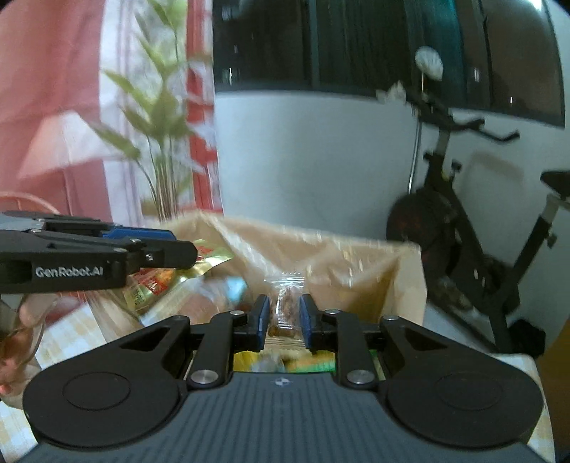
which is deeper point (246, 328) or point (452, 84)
Point (452, 84).
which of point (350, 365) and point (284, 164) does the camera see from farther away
Point (284, 164).
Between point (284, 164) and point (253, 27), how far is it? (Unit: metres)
0.757 meters.
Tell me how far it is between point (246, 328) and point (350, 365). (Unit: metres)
0.044 meters.
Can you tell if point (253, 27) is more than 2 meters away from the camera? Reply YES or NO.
NO.
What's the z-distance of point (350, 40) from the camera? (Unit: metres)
1.184 meters.
